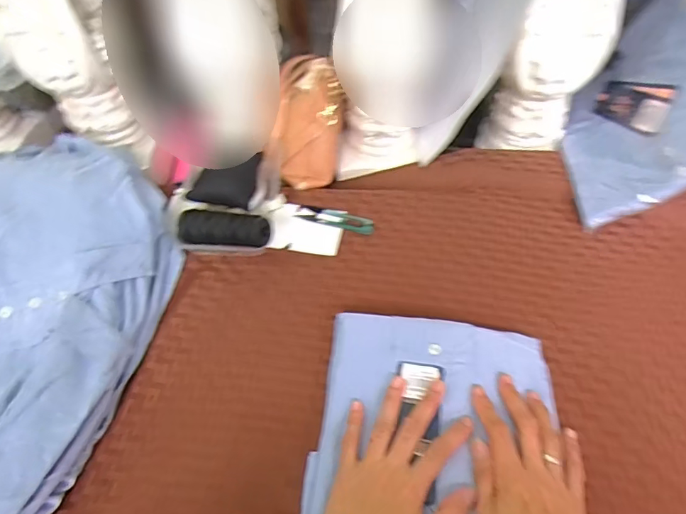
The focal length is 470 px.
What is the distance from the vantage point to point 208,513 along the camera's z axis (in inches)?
16.37

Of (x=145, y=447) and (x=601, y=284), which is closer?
(x=145, y=447)

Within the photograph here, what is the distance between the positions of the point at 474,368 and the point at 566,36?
0.38 meters

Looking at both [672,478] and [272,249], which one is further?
[272,249]

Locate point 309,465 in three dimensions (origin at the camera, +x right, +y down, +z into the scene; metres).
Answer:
(-0.030, 0.189, 0.429)

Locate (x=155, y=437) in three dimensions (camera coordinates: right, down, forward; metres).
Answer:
(-0.178, 0.172, 0.454)

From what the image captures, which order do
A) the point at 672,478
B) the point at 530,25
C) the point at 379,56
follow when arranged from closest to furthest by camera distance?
1. the point at 672,478
2. the point at 530,25
3. the point at 379,56

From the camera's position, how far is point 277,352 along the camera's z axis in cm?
50.4

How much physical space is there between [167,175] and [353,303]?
1.372ft

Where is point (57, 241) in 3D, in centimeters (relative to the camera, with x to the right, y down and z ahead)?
(-30.0, -1.6, 50.5)

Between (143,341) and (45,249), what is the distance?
139 mm

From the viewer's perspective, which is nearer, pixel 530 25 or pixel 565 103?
pixel 530 25

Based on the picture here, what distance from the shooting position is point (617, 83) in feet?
2.04

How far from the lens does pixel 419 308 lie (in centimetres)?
53.3

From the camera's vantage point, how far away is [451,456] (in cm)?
41.7

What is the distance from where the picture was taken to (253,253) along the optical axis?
1.889ft

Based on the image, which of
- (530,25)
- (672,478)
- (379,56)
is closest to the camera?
(672,478)

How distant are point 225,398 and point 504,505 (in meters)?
0.27

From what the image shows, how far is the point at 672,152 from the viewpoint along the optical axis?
52.5cm

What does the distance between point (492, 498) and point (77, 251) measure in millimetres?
458

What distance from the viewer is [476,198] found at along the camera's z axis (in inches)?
24.20

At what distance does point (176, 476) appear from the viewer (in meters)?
0.43

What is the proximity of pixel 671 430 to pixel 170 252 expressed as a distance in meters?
0.56
